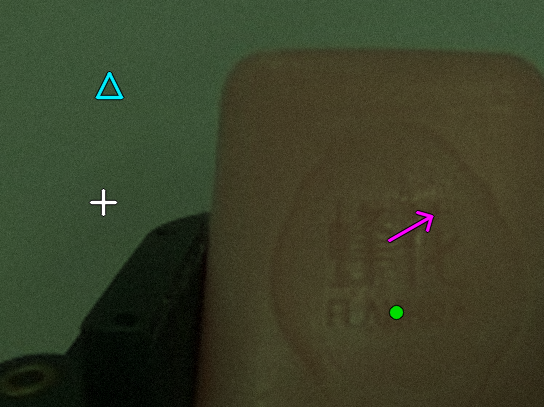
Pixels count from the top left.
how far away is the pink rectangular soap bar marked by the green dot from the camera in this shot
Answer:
about 3.0 inches
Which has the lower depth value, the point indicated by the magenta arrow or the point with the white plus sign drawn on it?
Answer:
the point indicated by the magenta arrow
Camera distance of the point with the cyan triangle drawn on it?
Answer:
about 7.5 inches
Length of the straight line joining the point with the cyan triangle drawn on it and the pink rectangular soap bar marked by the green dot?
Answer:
about 5.5 inches
